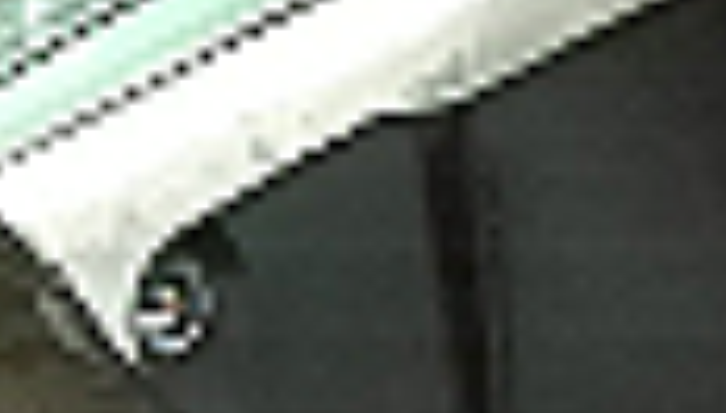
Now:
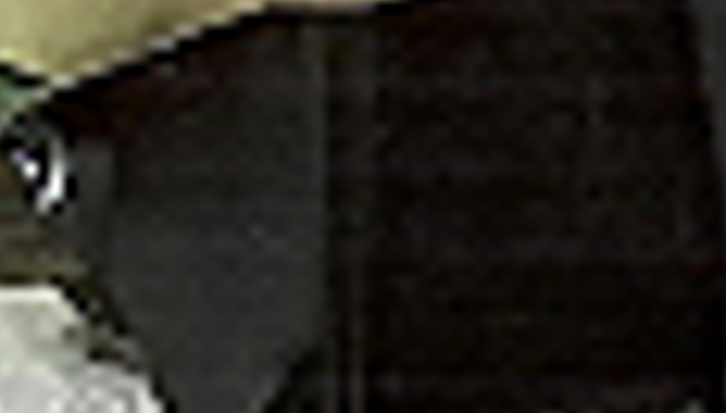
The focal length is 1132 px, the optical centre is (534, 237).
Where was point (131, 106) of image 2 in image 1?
[252, 232]
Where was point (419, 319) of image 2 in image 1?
[549, 396]
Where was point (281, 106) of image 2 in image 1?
[394, 211]
